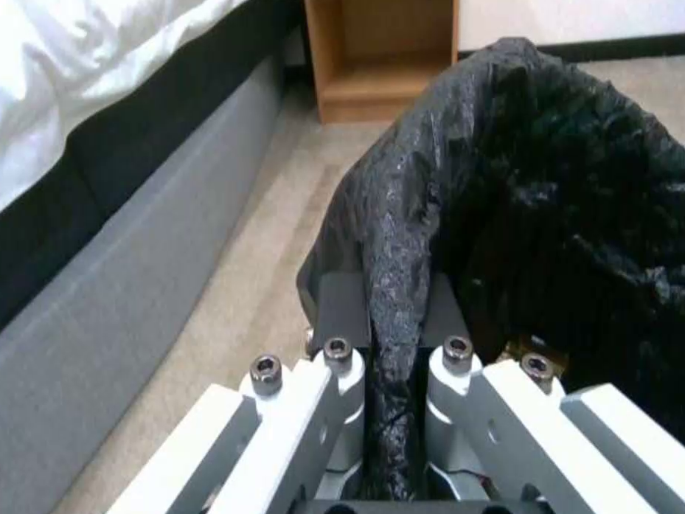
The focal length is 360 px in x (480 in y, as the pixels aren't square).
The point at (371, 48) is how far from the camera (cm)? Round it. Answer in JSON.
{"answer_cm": 127}

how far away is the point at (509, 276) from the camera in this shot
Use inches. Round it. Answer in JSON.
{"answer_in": 8}

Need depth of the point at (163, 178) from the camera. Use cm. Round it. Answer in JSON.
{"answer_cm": 60}

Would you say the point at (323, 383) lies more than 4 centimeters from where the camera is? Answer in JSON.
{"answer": true}

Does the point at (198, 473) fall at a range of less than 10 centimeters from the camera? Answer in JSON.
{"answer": true}

